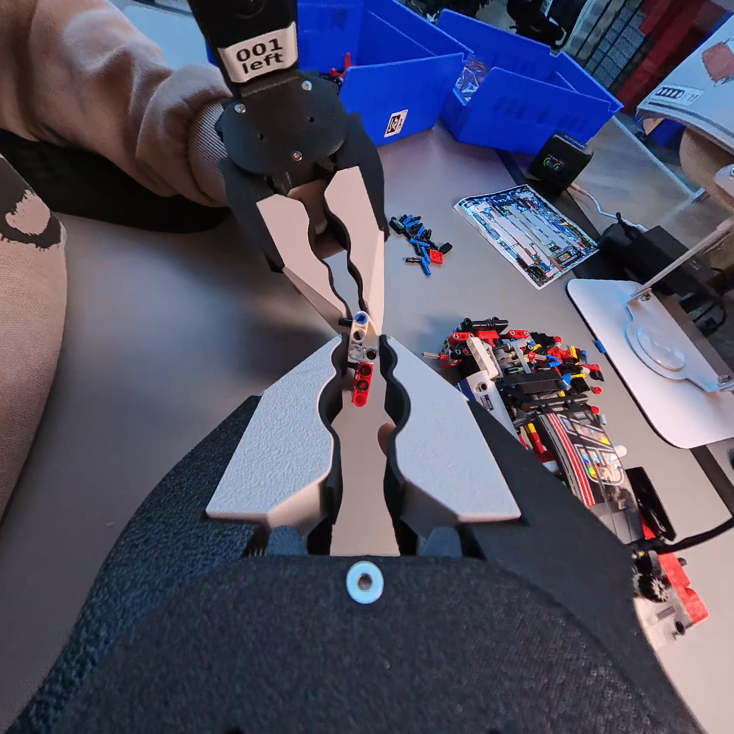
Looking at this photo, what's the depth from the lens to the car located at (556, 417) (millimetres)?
200 mm

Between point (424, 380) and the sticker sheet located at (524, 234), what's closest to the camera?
Point (424, 380)

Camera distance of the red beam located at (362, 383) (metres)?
0.159 m

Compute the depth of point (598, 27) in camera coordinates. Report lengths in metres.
3.775 m

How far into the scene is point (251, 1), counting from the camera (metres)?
0.127 m

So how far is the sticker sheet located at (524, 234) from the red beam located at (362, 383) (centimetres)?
39.5 cm

